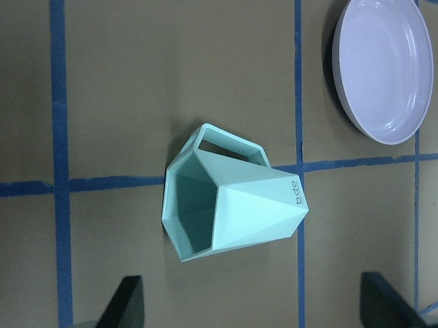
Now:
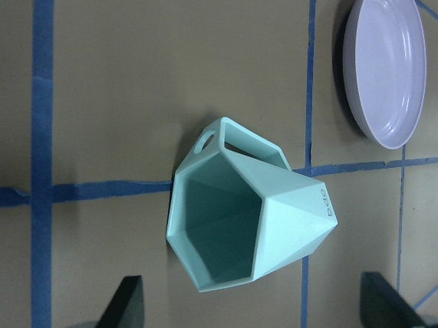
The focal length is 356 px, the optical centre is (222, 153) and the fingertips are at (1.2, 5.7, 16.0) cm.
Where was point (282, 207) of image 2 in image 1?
[240, 194]
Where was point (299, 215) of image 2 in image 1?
[261, 202]
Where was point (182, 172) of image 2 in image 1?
[171, 168]
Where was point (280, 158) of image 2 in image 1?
[261, 156]
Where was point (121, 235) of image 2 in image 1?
[124, 218]
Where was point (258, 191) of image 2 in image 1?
[215, 181]
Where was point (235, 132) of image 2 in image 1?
[217, 135]
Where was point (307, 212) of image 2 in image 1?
[270, 199]
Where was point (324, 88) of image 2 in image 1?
[314, 92]
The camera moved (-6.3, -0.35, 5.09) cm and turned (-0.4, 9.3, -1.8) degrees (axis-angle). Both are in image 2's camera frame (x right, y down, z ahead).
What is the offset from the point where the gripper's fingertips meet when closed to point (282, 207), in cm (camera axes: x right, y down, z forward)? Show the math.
Same point in image 1: (240, 194)
Lens distortion: small
With the camera's turn undone = (240, 194) rotated by (0.4, -9.3, 1.8) degrees = (181, 191)
Disparity in x = 181 - 282 = -101 px
Pixels from centre = 181 - 222 = -41 px
Depth = (focal length · move right - pixels from centre · move ahead) / disparity = (356 · (-6.3) - (-41) · 5.09) / (-101) = (-2242.8 - (-208.69)) / (-101) = -2034.11 / (-101) = 20.1 cm
Right of the camera = (x - centre x) · depth / focal length = (282 - 222) · 20.1 / 356 = 3.4 cm
Down from the camera = (y - centre y) · depth / focal length = (207 - 153) · 20.1 / 356 = 3.0 cm
From the fingertips = (right, down, depth) - fingertips = (3.4, 3.0, 20.1) - (1.2, 5.7, 16.0) = (2.2, -2.7, 4.1) cm
Would the fingertips close on that exact spot? no
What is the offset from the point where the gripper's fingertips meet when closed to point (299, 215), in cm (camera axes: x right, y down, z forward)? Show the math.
Same point in image 1: (261, 202)
Lens distortion: small
With the camera's turn undone = (261, 202) rotated by (0.4, -9.3, 1.8) degrees = (202, 200)
Disparity in x = 202 - 299 = -97 px
Pixels from centre = 202 - 222 = -20 px
Depth = (focal length · move right - pixels from centre · move ahead) / disparity = (356 · (-6.3) - (-20) · 5.09) / (-97) = (-2242.8 - (-101.8)) / (-97) = -2141 / (-97) = 22.1 cm
Right of the camera = (x - centre x) · depth / focal length = (299 - 222) · 22.1 / 356 = 4.8 cm
Down from the camera = (y - centre y) · depth / focal length = (215 - 153) · 22.1 / 356 = 3.8 cm
From the fingertips = (right, down, depth) - fingertips = (4.8, 3.8, 22.1) - (1.2, 5.7, 16.0) = (3.6, -1.9, 6.1) cm
Would the fingertips close on that exact spot? no
